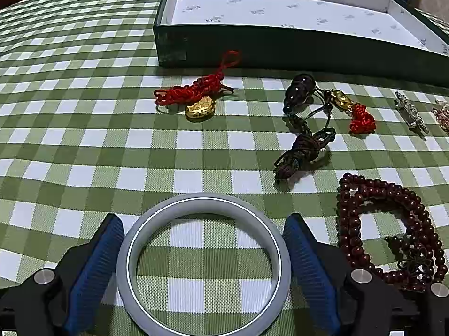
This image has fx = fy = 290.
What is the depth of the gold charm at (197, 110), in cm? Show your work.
Physical size ~ 1.9 cm
Edge pixels: (186, 117), (214, 102)
Size in pixels = sqrt((214 - 186)**2 + (117 - 102)**2) = 32 px
Distance from the camera = focal length * physical size / size in pixels = 290 * 1.9 / 32 = 17.2 cm
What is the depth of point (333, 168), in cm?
14.9
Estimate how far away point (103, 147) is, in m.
0.159
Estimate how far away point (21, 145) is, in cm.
15.9
